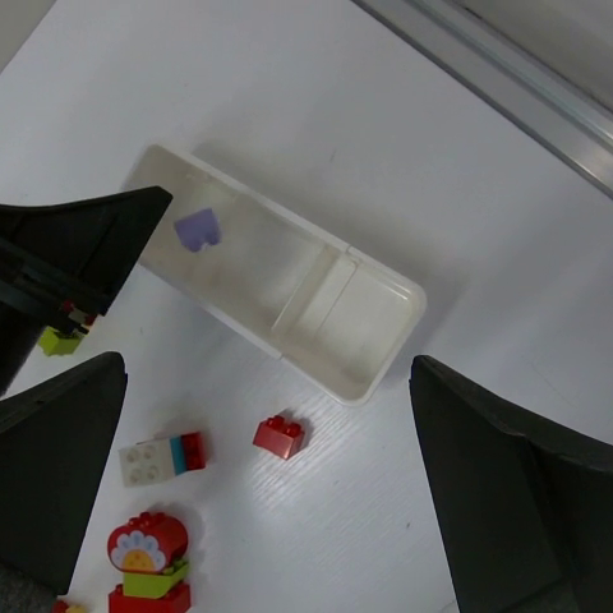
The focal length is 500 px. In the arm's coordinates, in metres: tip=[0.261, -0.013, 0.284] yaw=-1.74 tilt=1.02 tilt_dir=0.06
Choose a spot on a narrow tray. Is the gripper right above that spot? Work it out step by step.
Narrow tray: pixel (363, 332)
Spot straight below the gripper: (385, 363)
Gap right in the picture ≈ -0.027 m
Gap up in the picture ≈ 0.025 m
Picture right, in the arm's axes = (cos(yaw), sin(yaw)) = (cos(-1.74), sin(-1.74)) = (-0.168, -0.986)
Picture up, in the arm's axes = (-sin(yaw), cos(yaw)) = (0.986, -0.168)
Move = gap right × picture right + gap up × picture up = -0.027 × (-0.168, -0.986) + 0.025 × (0.986, -0.168) = (0.029, 0.022) m
New position = tip + move = (0.261, -0.013) + (0.029, 0.022) = (0.290, 0.009) m
Length of the move = √(0.029² + 0.022²) = 0.036 m
Lined up (within 0.02 m)? 0.036 ≥ 0.02, so no
